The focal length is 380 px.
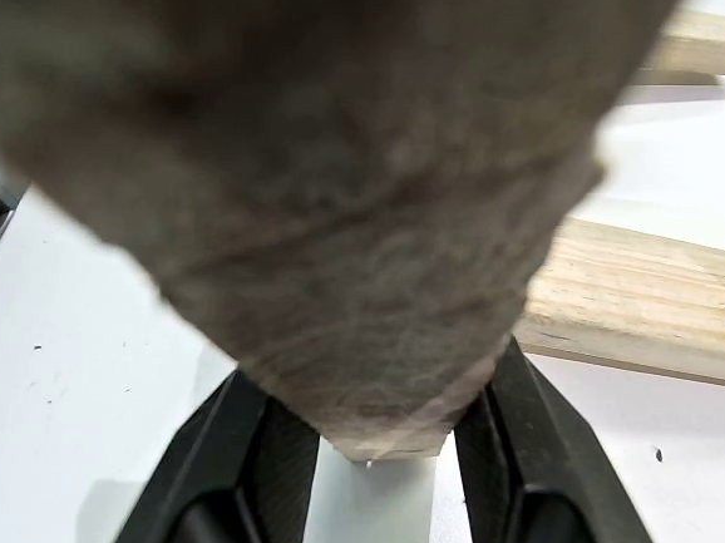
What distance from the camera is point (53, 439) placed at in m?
0.11

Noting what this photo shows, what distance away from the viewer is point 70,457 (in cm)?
11.1

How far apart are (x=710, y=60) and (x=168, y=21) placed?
0.28 meters

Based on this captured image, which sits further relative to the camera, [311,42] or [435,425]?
[435,425]

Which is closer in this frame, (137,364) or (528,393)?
(528,393)

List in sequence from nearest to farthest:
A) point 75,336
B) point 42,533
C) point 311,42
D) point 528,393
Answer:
point 311,42 < point 528,393 < point 42,533 < point 75,336

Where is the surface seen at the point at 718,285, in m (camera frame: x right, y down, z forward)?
(0.108, 0.004, 0.112)

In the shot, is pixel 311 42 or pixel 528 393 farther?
pixel 528 393

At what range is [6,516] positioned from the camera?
102 mm

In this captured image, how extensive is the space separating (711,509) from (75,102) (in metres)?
0.16

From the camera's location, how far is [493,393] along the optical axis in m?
0.06

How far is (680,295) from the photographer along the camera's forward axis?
0.11 meters

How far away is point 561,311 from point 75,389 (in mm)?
151

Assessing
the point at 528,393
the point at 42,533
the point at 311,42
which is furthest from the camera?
the point at 42,533

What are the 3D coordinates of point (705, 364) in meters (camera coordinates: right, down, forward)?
(0.104, 0.028, 0.111)

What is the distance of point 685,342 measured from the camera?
4.12 inches

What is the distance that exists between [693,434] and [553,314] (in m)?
0.06

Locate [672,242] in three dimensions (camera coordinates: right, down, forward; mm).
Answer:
(99, -9, 120)

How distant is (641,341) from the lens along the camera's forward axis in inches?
4.25

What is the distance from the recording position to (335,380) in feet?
0.20

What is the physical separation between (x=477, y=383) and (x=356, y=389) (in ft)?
0.07

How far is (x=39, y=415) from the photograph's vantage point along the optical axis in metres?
0.12
